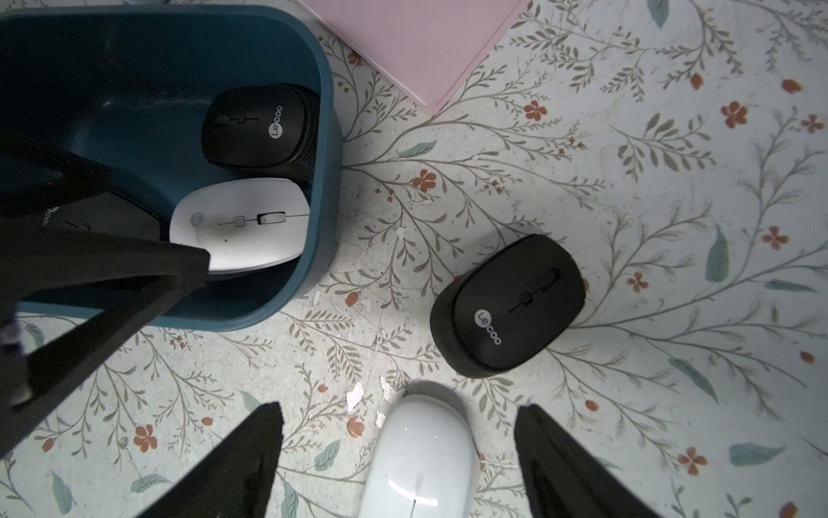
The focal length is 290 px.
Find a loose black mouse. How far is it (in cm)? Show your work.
Location: (508, 304)
Edge pixels: (441, 354), (575, 263)
Size in the image = sqrt((575 - 441)^2 + (354 - 263)^2) = 162 px
True size ≈ 9.8 cm
Distance from the camera = focal length * true size / size in the image = 290 * 9.8 / 162 = 17.5 cm
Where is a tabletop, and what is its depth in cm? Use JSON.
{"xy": [627, 179], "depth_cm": 19.6}
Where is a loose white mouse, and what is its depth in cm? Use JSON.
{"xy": [421, 462], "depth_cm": 16.6}
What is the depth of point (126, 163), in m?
0.23
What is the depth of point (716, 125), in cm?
19.4
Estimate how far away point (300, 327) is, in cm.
20.7
